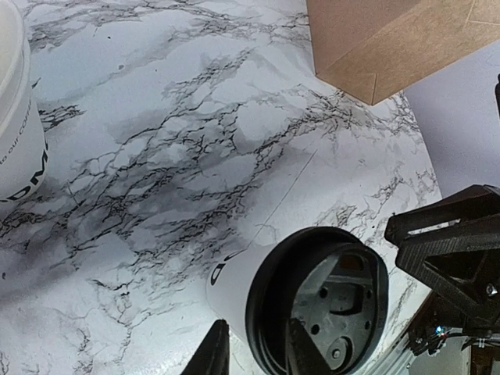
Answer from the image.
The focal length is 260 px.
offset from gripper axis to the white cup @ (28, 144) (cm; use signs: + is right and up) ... (-12.1, 6.8)
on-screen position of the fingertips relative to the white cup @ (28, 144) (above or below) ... below
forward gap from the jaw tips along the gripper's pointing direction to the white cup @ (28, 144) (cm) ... 4.1
